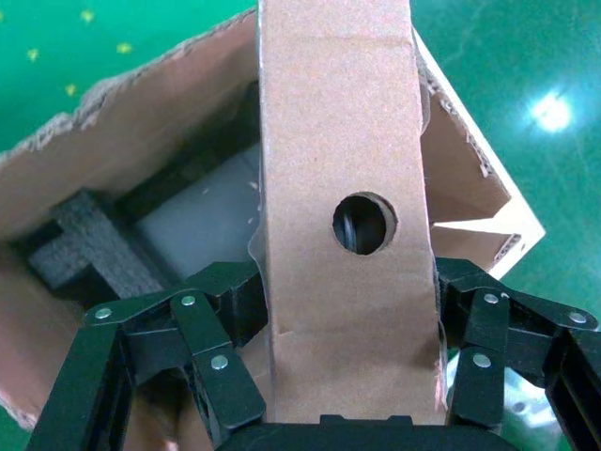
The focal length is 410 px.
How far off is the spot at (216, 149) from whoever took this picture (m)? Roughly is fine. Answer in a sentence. From the lens, the spot at (216, 149) is about 0.53 meters away.
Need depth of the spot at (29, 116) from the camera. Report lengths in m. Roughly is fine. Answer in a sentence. The depth of the spot at (29, 116) is 0.49 meters.
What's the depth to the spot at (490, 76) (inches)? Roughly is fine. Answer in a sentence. Measured from the camera, the spot at (490, 76) is 23 inches away.
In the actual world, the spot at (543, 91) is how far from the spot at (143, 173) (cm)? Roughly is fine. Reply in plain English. Straight-line distance, the spot at (543, 91) to the spot at (143, 173): 59 centimeters.
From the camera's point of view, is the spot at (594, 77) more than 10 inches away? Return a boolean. True
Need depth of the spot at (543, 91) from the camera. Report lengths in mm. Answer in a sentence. Looking through the camera, the spot at (543, 91) is about 607 millimeters away.
